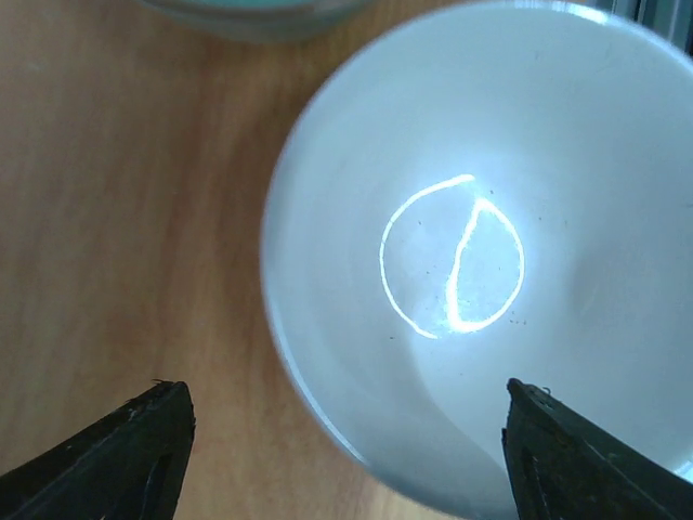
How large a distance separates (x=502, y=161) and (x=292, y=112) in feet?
0.247

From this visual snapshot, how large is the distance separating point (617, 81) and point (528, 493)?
4.00 inches

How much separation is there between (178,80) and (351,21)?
66 mm

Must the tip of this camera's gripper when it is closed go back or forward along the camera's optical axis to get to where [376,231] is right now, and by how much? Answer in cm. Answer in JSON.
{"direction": "forward", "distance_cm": 4.8}

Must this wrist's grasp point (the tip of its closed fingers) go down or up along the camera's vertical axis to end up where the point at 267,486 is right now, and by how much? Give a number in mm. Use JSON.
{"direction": "down", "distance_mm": 47}

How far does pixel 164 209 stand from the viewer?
149mm

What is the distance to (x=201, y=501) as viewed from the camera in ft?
0.480

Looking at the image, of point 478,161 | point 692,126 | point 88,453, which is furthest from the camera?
point 478,161

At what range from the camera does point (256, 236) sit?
150 mm

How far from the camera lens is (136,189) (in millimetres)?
149

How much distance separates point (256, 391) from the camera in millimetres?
149

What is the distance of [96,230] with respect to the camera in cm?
14.7

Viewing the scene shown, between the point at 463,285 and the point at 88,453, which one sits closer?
the point at 88,453

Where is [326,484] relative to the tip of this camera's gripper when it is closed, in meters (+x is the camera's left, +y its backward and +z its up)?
(0.007, -0.054, -0.047)

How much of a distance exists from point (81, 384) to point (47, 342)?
0.019 meters

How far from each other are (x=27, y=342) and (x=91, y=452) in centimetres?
11.0

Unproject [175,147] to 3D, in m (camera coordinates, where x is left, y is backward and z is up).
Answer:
(0.059, -0.150, 0.039)

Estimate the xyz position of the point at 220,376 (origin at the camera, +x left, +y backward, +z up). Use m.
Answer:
(0.043, -0.148, -0.042)

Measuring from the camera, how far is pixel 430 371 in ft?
0.473

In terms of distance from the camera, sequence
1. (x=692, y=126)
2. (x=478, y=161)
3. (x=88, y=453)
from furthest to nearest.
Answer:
1. (x=478, y=161)
2. (x=692, y=126)
3. (x=88, y=453)

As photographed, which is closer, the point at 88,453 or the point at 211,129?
the point at 88,453

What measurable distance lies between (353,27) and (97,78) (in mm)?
93

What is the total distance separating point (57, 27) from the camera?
0.149 meters

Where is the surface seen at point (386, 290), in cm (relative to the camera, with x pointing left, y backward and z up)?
(-1.5, -14.5, -1.2)

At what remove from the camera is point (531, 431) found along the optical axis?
0.261 ft

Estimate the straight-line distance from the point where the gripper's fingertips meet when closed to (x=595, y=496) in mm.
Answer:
50

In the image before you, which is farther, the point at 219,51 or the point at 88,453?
the point at 219,51
